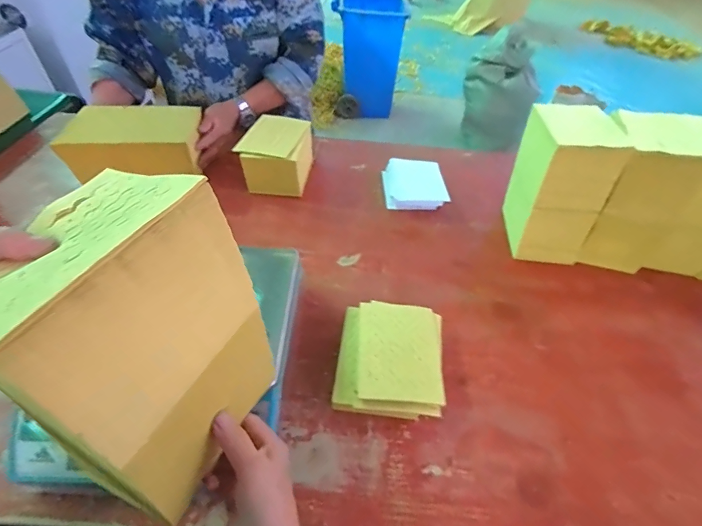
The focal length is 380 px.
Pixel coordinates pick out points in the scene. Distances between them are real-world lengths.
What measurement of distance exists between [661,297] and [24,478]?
0.972 metres

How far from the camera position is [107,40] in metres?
0.936

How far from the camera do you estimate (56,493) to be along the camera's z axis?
0.445 m

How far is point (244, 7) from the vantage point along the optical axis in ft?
2.852

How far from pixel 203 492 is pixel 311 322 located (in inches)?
10.30

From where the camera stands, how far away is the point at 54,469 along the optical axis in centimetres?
44.1

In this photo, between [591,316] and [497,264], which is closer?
[591,316]

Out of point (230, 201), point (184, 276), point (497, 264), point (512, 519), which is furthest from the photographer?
point (230, 201)

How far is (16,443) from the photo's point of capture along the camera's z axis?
43.5 cm

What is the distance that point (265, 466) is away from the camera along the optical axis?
33.9 centimetres

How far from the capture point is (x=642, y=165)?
0.575 m

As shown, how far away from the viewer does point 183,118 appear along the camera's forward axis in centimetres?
85.7

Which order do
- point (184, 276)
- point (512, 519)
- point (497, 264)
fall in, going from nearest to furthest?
point (184, 276), point (512, 519), point (497, 264)

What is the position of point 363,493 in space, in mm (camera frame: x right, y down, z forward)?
(16, 277, 454)

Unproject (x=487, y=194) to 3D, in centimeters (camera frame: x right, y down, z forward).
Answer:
(31.0, -15.4, 85.4)

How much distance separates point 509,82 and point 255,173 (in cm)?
205.5

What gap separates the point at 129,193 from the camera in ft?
1.008

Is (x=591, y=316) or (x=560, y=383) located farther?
(x=591, y=316)

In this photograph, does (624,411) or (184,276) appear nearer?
(184,276)

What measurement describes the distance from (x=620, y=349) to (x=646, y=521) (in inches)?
9.83

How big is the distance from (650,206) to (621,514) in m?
0.470

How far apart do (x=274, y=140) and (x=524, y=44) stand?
212.5 centimetres

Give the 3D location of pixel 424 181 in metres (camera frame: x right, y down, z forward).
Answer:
(0.164, -0.180, 0.836)
